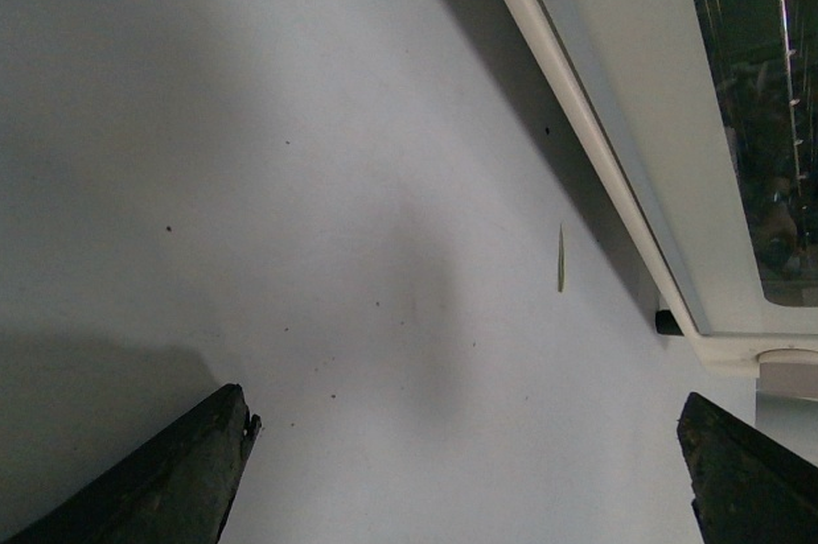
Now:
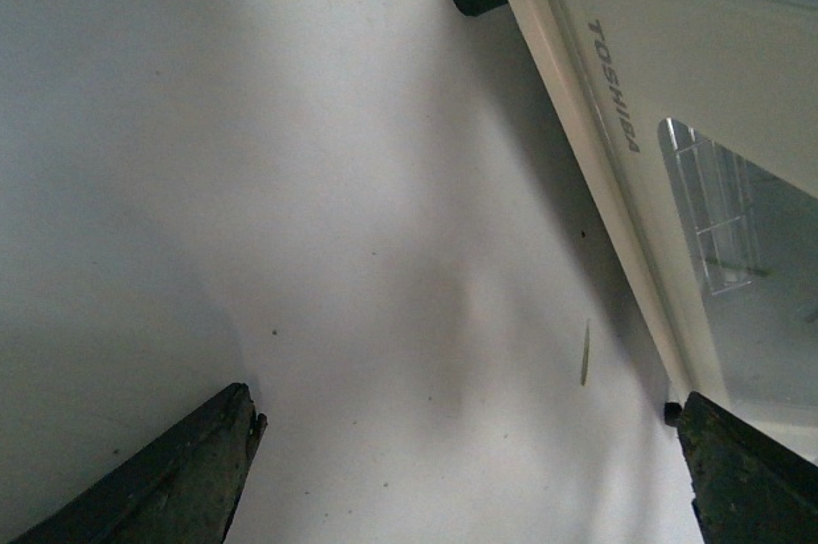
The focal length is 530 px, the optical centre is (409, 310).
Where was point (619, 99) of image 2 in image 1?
out of view
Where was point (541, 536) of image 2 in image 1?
[525, 449]
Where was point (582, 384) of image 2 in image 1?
[559, 291]
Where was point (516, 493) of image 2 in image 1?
[492, 405]
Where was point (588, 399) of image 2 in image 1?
[568, 306]
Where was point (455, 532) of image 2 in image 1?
[422, 447]
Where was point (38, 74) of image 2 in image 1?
out of view
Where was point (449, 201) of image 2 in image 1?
[376, 80]
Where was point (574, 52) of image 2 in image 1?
out of view
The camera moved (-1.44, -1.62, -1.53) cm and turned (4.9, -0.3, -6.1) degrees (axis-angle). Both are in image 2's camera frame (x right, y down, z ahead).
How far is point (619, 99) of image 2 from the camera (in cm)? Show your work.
Same point in image 1: out of view, so can't triangulate
Depth ≈ 14.6 cm
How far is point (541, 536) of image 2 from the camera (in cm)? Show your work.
Same point in image 1: (525, 449)
Lens distortion: small
With the camera's turn undone = (525, 449) rotated by (-4.9, 0.3, 6.1) degrees = (513, 511)
Parallax in x = 513 − 541 = -28 px
Pixels from centre = 513 − 409 = 104 px
Depth = (focal length × move right − pixels from centre × move ahead) / parallax = (530 × (-1.44) − 104 × (-1.53)) / (-28) = (-763.2 − (-159.12)) / (-28) = -604.08 / (-28) = 21.6 cm
